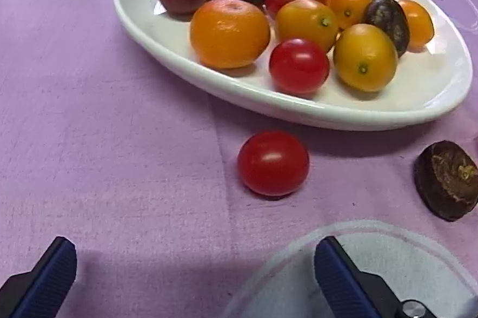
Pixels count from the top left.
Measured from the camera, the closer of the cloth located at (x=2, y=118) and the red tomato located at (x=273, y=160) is the red tomato.
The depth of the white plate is 176 mm.
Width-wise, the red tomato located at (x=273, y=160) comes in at 30 mm.
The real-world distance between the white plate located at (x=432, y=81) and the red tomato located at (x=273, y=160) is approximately 144 mm.
